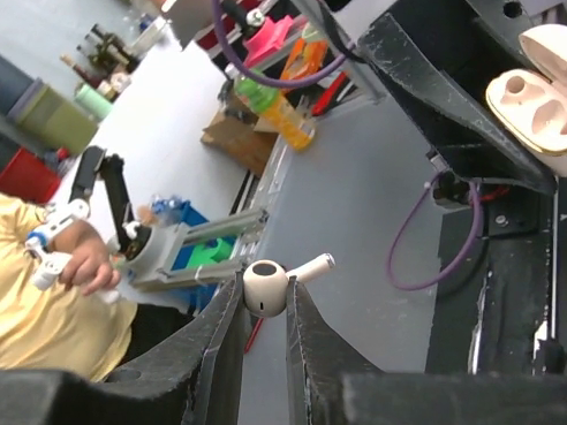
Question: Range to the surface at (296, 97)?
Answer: 41.6 inches

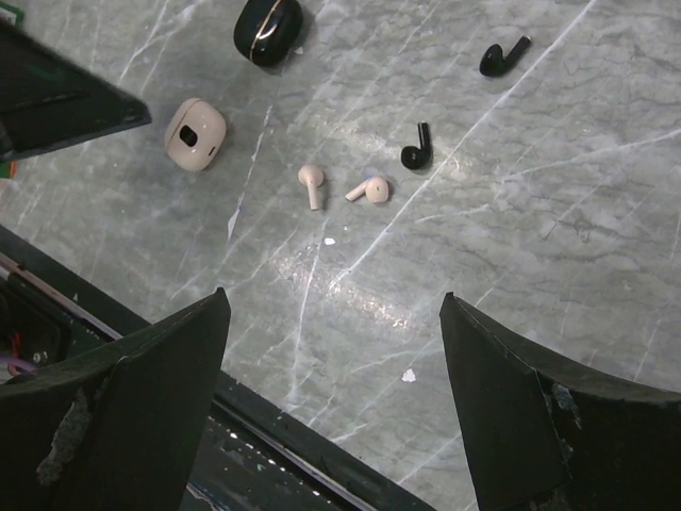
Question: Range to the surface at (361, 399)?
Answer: 11.4 inches

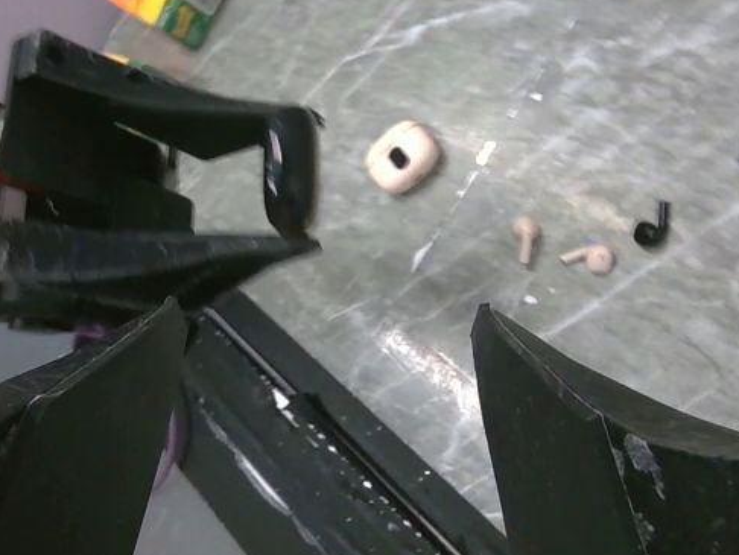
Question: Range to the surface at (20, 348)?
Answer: 26.9 inches

